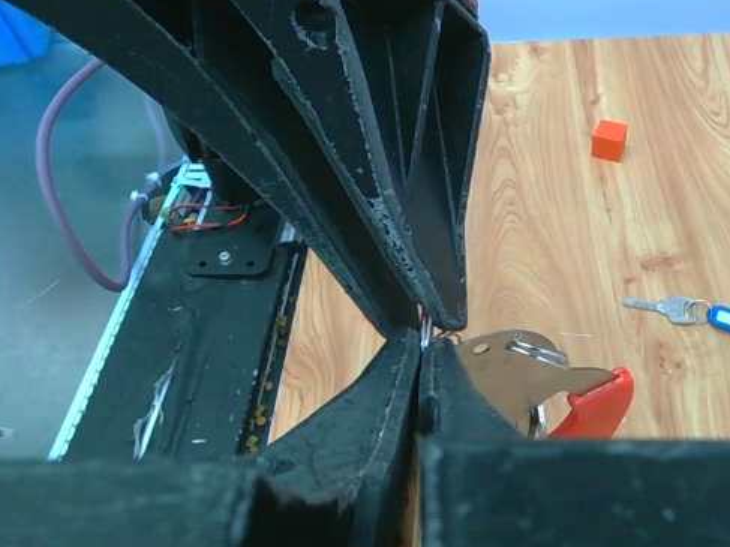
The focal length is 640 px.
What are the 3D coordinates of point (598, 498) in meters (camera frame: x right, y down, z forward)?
(0.012, 0.011, 0.031)

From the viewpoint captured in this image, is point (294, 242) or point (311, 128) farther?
point (294, 242)

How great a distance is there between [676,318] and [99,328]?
0.439 m

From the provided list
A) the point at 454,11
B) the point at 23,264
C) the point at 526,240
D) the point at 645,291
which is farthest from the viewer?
the point at 23,264

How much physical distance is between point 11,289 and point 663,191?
55.3cm

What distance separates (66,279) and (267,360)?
0.201 meters

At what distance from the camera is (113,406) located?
0.479 m

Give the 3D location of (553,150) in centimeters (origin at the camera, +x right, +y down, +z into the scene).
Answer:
(17.6, -11.4, 57.7)

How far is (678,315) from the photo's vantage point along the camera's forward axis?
1.461ft

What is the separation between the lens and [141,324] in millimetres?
523

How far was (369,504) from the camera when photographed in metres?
0.064

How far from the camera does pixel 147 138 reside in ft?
2.219

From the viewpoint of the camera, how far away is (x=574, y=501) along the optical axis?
31 millimetres

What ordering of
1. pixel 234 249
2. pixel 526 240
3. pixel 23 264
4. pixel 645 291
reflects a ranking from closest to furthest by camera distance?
pixel 645 291, pixel 526 240, pixel 234 249, pixel 23 264

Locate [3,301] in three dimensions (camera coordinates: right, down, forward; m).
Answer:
(-0.290, 0.023, 0.563)

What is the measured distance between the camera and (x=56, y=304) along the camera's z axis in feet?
1.812

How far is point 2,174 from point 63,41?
24.0 centimetres

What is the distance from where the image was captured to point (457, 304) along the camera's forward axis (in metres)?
0.157

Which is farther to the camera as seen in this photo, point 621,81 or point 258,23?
point 621,81

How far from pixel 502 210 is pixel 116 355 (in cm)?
32.5

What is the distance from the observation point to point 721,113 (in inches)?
22.53

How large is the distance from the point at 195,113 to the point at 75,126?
2.083 feet

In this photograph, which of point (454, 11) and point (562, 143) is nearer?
point (454, 11)
